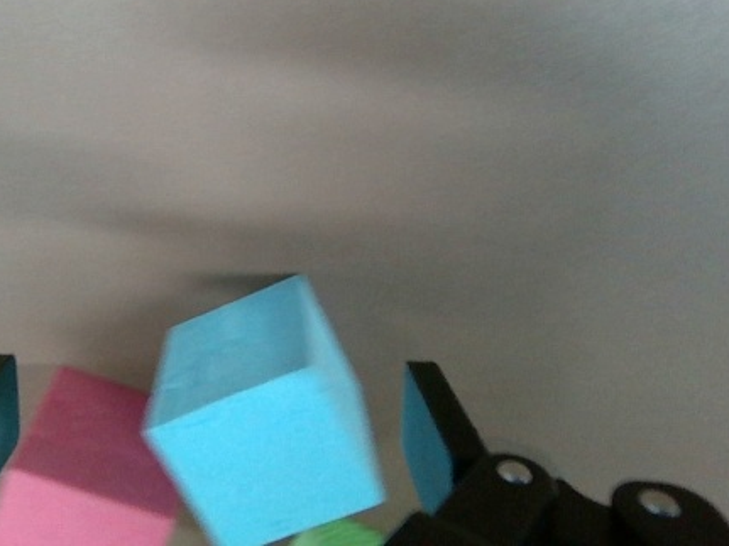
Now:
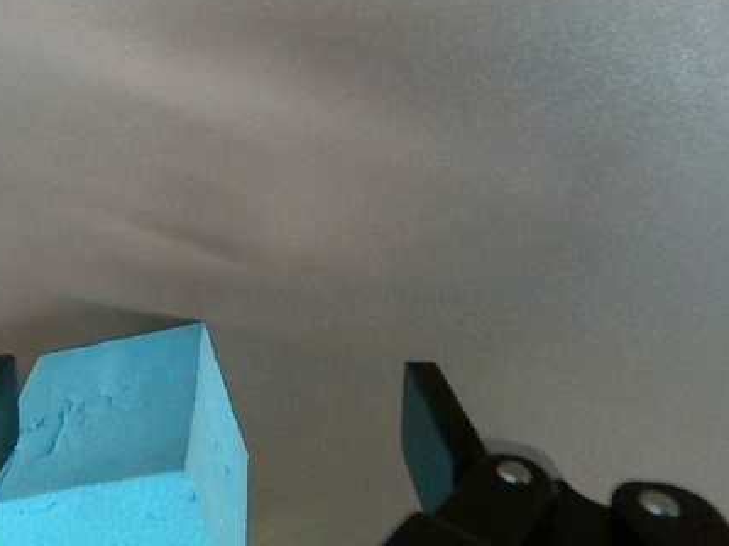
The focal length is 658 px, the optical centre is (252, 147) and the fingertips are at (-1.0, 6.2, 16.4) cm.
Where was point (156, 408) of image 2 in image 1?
[277, 336]
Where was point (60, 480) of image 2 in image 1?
[213, 397]
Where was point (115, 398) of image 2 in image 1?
[243, 338]
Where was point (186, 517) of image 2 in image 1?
[322, 405]
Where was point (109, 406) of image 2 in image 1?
[239, 344]
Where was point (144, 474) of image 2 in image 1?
[280, 376]
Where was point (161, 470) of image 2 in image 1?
[292, 370]
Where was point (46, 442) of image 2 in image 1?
[194, 378]
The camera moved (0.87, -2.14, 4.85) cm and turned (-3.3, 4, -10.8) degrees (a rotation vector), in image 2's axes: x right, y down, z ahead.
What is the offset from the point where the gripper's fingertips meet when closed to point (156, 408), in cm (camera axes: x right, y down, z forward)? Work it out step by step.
Same point in image 1: (277, 336)
Lens distortion: small
With the camera's turn undone = (277, 336) rotated by (3.3, -4, 10.8) degrees = (199, 293)
Parallax in y = 293 - 408 = -115 px
Pixels from centre = 293 - 147 = 146 px
Depth = (focal length × move down - pixels from centre × move ahead) / parallax = (658 × (-2.14) - 146 × 4.85) / (-115) = (-1408.12 - 708.1) / (-115) = -2116.22 / (-115) = 18.4 cm
Right of the camera = (x - centre x) × depth / focal length = (156 - 252) × 18.4 / 658 = -2.7 cm
Down from the camera = (y - centre y) × depth / focal length = (408 - 147) × 18.4 / 658 = 7.3 cm
Offset = (right, down, depth) - fingertips = (-2.7, 7.3, 18.4) - (-1.0, 6.2, 16.4) = (-1.7, 1.1, 2.0) cm
Between the fingers? no
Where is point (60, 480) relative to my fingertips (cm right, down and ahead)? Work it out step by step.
Same point in image 1: (213, 397)
Lens distortion: small
With the camera's turn undone = (213, 397) rotated by (3.3, -4, 10.8) degrees = (126, 341)
Parallax in y = 341 - 480 = -139 px
Pixels from centre = 341 - 147 = 194 px
Depth = (focal length × move down - pixels from centre × move ahead) / parallax = (658 × (-2.14) - 194 × 4.85) / (-139) = (-1408.12 - 940.9) / (-139) = -2349.02 / (-139) = 16.9 cm
Right of the camera ≈ -5.0 cm
Down from the camera ≈ 8.7 cm
Offset = (right, down, depth) - fingertips = (-5.0, 8.7, 16.9) - (-1.0, 6.2, 16.4) = (-4.0, 2.5, 0.5) cm
Between the fingers? no
